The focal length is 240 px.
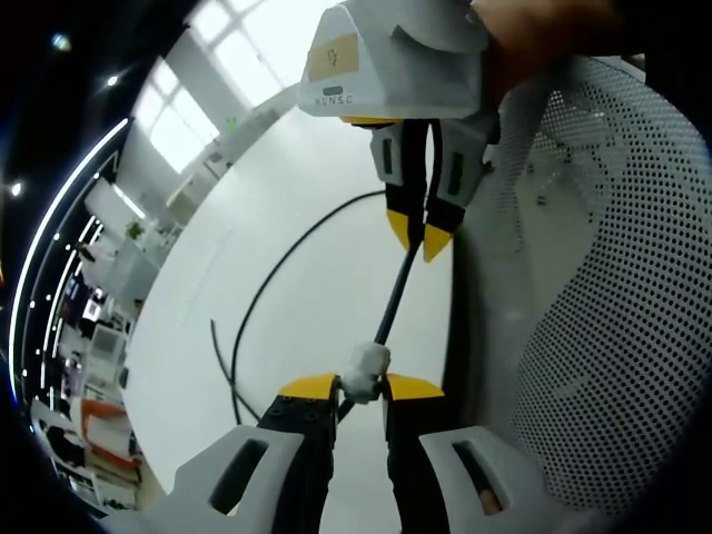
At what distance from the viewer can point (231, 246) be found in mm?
524

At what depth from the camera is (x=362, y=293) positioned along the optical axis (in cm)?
28.8

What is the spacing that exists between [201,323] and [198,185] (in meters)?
3.25

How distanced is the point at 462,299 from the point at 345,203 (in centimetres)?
27.0

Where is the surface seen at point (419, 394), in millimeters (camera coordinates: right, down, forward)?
(24, 51, 84)

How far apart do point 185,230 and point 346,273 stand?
40.75 inches

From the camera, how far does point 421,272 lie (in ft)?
0.89

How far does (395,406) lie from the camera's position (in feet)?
0.25

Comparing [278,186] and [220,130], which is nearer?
[278,186]

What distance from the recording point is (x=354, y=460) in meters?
0.18

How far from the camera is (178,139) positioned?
2.40 m

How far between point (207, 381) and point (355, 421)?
289 mm

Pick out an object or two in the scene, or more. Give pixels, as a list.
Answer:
- white cable gland (364, 371)

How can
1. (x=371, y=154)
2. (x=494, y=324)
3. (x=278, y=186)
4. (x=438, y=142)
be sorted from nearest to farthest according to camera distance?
(x=438, y=142), (x=494, y=324), (x=371, y=154), (x=278, y=186)

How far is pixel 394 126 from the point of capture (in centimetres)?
12.5

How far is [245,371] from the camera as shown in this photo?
0.30 meters

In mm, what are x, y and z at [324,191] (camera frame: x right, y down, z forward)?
(-74, -161, 467)

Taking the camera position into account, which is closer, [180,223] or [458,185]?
[458,185]
